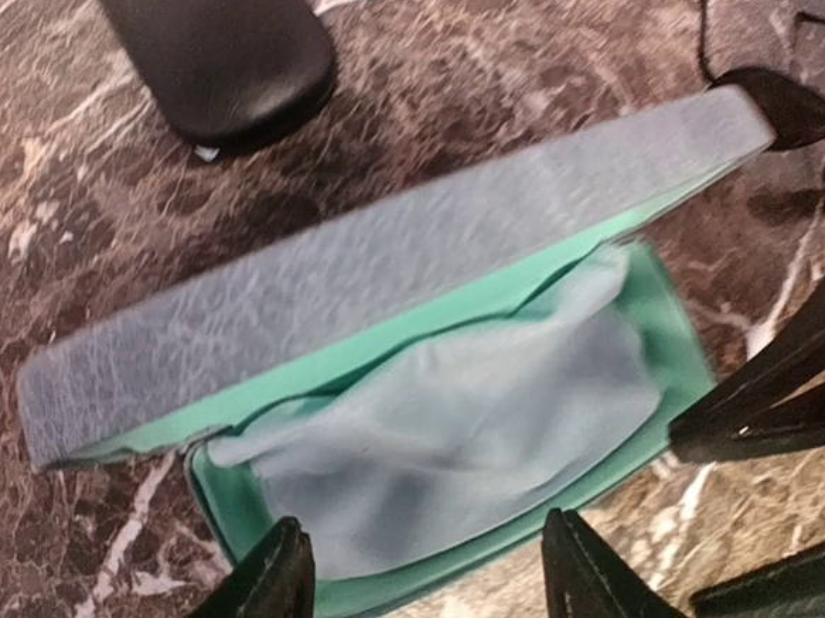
From fingertips to the fabric @ (494, 412), what's the distance?
(a) 0.050 m
(b) 0.098 m
Answer:
(a) 0.050 m
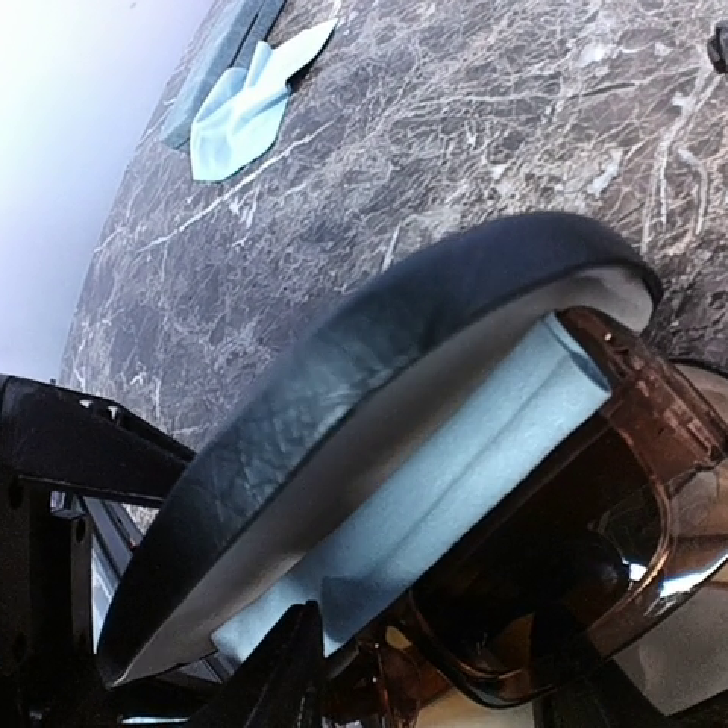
From fingertips to the light blue cloth @ (235, 125), what's the distance?
(a) 0.163 m
(b) 0.229 m
(c) 0.322 m
(d) 0.452 m
Answer:
(c) 0.322 m
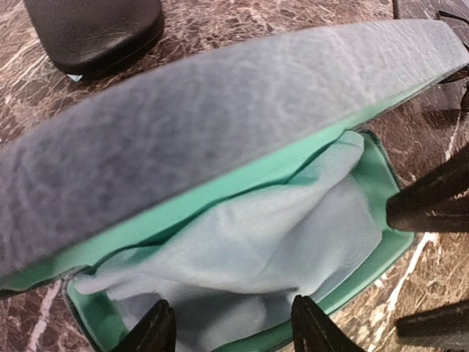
From fingertips to the pale blue cleaning cloth @ (274, 243), what's the distance?
(a) 0.032 m
(b) 0.016 m
Answer:
(a) 0.032 m
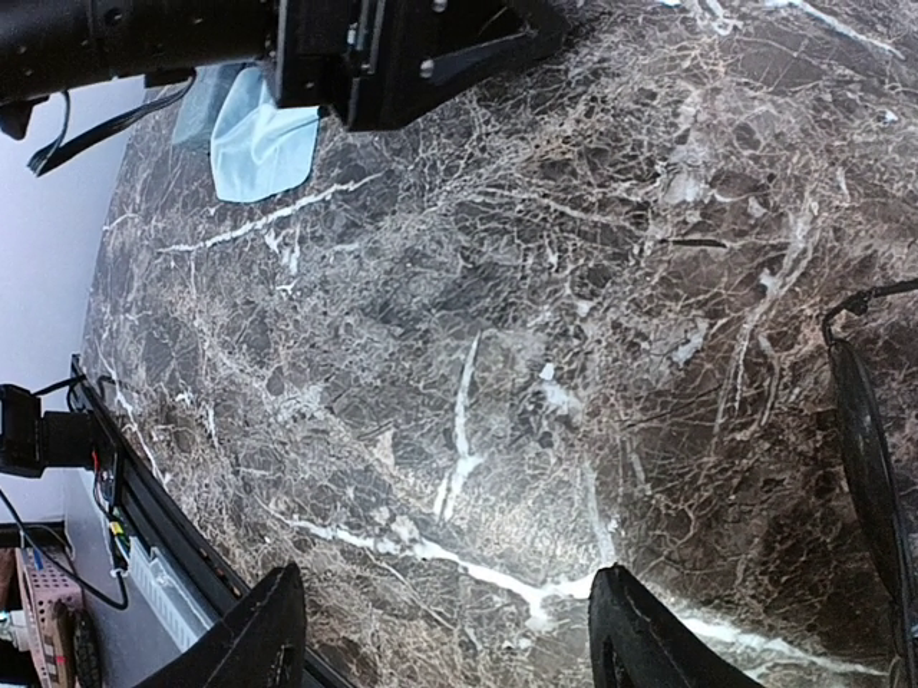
From fingertips to the light blue cloth @ (263, 144), what's the distance?
(a) 0.101 m
(b) 0.273 m
(c) 0.166 m
Answer:
(b) 0.273 m
